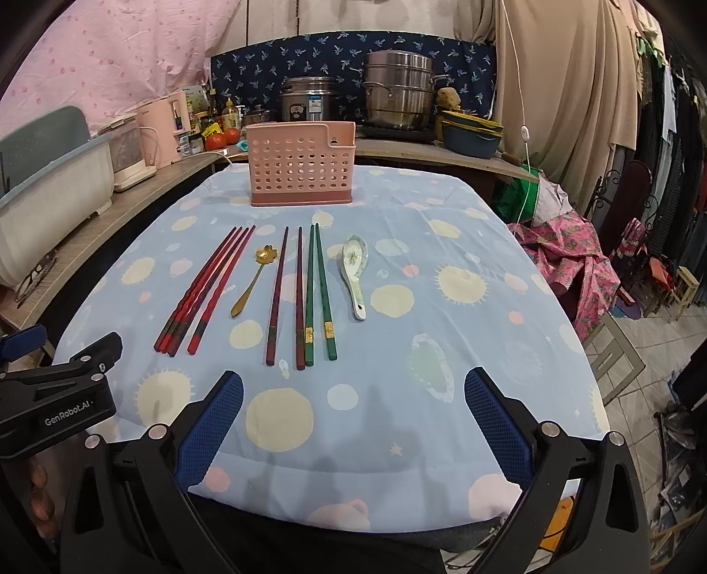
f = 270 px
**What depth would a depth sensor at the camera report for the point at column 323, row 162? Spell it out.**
four hundred twenty-two millimetres

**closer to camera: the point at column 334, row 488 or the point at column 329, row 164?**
the point at column 334, row 488

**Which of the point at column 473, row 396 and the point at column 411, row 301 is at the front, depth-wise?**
the point at column 473, row 396

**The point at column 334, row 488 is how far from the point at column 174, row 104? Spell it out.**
one thousand twenty-four millimetres

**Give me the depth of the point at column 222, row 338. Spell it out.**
two hundred forty millimetres

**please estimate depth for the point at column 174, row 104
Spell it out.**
five hundred sixty-seven millimetres

